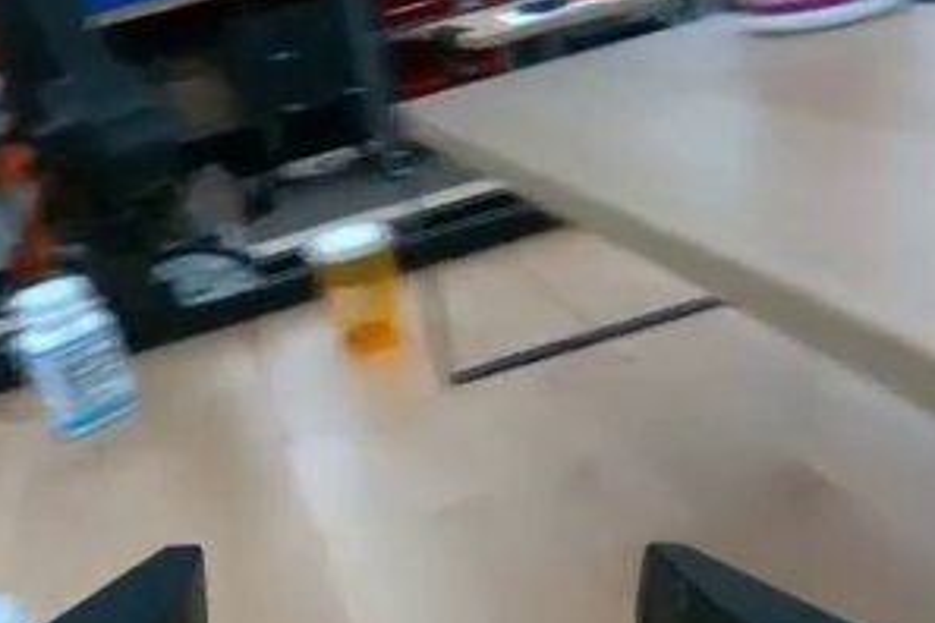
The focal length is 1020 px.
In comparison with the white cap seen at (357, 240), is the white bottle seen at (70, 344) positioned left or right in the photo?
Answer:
left
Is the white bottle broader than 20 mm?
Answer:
yes
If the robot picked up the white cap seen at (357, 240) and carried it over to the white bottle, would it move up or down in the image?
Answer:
down
